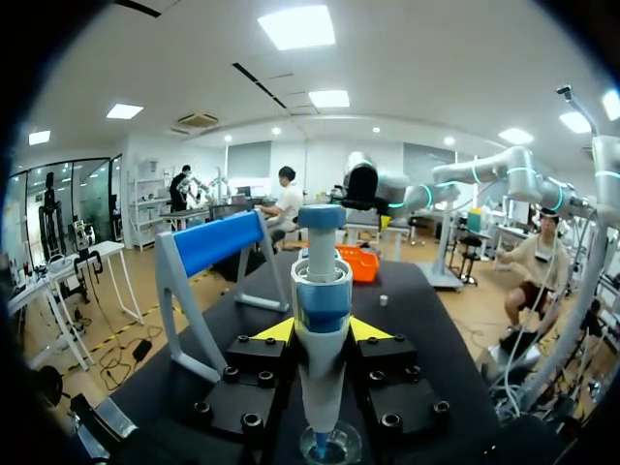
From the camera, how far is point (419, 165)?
15.914ft

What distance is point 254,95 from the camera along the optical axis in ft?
8.287

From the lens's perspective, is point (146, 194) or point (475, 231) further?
point (146, 194)

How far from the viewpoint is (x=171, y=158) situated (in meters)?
3.832

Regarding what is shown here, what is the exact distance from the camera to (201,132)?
3825 mm

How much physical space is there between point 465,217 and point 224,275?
491.7cm

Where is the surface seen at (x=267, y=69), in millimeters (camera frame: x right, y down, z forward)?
(-632, -2111, 1789)

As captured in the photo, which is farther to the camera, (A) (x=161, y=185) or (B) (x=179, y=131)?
(A) (x=161, y=185)

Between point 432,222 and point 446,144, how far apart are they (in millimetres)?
2160

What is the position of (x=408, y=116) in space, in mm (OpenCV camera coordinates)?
(1705, -2411, 3155)

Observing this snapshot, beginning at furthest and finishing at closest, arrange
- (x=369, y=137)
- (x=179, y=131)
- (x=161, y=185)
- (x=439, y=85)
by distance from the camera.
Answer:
(x=369, y=137)
(x=161, y=185)
(x=179, y=131)
(x=439, y=85)

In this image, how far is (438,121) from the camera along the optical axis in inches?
118.21

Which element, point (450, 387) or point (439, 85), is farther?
point (439, 85)

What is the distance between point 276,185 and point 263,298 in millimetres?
5556

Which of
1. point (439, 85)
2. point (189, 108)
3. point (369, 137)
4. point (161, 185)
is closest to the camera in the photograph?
point (439, 85)

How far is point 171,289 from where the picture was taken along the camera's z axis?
0.228 metres

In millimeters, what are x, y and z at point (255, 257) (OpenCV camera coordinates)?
(-579, 137, 1789)

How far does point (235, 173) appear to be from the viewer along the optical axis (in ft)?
19.444

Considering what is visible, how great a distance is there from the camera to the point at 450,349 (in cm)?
36.1

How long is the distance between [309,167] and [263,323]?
17.792 feet

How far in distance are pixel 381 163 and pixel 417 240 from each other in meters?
2.231

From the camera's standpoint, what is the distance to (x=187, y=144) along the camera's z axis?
4.266 meters

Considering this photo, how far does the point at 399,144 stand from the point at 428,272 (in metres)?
3.915
